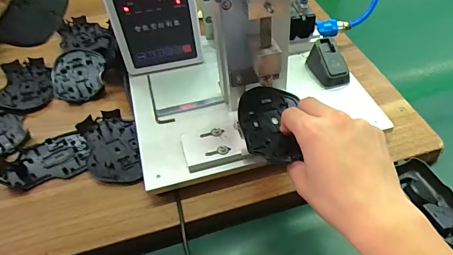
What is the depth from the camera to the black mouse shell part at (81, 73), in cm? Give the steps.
Opposite edges: (51, 73), (103, 73)
Real size across the line of sight ≈ 7.9 cm
Size in pixels = 103 − 51 = 52 px
Focal length ≈ 360 px
Distance from the camera = focal length × real size / size in pixels = 360 × 7.9 / 52 = 54.7 cm
